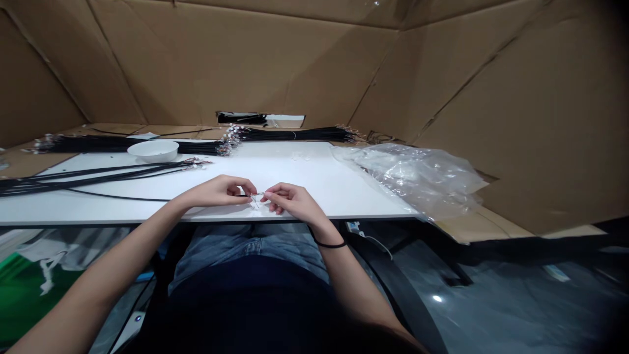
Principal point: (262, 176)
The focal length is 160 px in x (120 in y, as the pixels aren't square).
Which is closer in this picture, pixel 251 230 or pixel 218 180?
pixel 218 180

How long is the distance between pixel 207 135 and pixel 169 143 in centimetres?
20.9

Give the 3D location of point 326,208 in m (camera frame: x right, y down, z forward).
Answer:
(0.138, 0.092, 0.333)

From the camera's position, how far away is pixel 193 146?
482mm

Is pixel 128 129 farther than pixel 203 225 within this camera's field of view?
Yes

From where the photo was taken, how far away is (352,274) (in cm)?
23.9

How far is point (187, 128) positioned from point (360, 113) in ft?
2.52

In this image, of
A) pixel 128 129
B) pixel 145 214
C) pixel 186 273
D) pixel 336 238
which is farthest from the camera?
pixel 128 129

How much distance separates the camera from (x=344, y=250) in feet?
0.81

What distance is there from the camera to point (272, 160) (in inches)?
19.02

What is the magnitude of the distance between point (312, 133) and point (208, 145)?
44.4 cm

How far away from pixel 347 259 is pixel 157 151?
50.0 cm

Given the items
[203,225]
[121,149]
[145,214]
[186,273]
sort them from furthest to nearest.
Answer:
[121,149], [203,225], [186,273], [145,214]

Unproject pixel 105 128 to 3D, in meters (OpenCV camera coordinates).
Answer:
(-0.575, -0.233, 0.572)

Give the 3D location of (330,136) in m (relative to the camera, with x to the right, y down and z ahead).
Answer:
(0.291, -0.227, 0.663)

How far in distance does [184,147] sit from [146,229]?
1.126 feet

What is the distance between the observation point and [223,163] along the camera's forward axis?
0.44 metres

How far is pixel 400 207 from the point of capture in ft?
1.09

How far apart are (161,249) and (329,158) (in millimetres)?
676

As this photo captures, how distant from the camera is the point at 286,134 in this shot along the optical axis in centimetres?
61.2

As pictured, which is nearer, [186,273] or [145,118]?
[186,273]

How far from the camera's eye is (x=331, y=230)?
249 millimetres

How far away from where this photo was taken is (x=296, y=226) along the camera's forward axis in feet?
1.34
